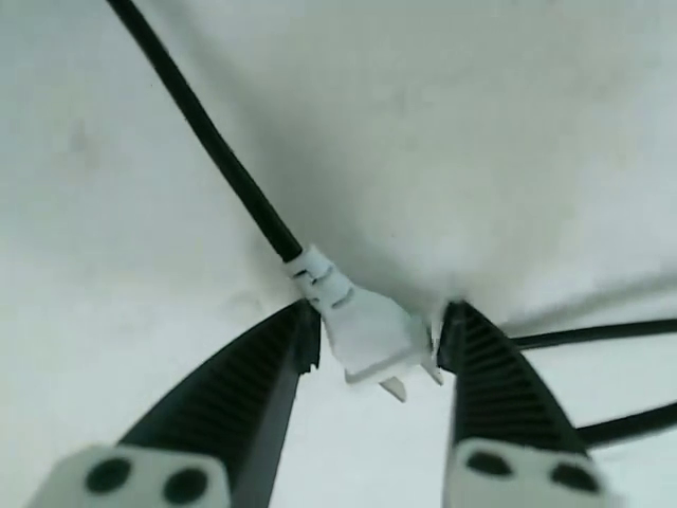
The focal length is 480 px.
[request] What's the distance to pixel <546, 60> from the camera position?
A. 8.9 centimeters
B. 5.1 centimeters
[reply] A.
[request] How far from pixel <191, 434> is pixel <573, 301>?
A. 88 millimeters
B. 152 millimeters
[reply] A.
